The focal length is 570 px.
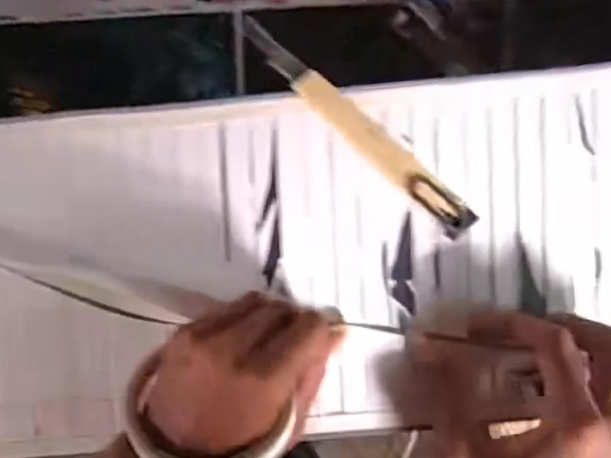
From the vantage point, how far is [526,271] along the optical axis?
0.368 meters

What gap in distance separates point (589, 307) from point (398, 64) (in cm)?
21.8

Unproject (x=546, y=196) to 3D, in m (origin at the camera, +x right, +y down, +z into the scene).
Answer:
(0.137, -0.018, 0.370)

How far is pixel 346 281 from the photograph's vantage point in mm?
348

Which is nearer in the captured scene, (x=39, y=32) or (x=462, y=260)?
(x=462, y=260)

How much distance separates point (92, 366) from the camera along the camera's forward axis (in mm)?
324

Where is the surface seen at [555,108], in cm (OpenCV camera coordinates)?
(14.0, -6.8, 37.0)

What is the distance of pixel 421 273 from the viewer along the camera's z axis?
0.357m

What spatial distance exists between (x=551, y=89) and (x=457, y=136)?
0.059m

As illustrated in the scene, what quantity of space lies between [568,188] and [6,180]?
12.98 inches

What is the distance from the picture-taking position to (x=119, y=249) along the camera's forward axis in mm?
322

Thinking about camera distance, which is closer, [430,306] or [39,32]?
[430,306]

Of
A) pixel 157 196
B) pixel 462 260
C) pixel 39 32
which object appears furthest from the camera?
pixel 39 32

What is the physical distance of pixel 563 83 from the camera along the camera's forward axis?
14.52 inches

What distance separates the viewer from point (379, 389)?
0.353 meters

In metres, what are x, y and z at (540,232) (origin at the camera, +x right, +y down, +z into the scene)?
(0.134, 0.004, 0.370)

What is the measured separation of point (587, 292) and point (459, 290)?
76 millimetres

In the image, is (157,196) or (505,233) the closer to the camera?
(157,196)

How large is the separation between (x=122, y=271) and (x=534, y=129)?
0.255 meters

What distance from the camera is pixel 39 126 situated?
0.310 metres

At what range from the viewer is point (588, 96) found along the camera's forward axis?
0.374m

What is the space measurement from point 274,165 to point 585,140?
7.16 inches

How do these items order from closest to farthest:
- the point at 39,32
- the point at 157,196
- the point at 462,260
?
the point at 157,196
the point at 462,260
the point at 39,32
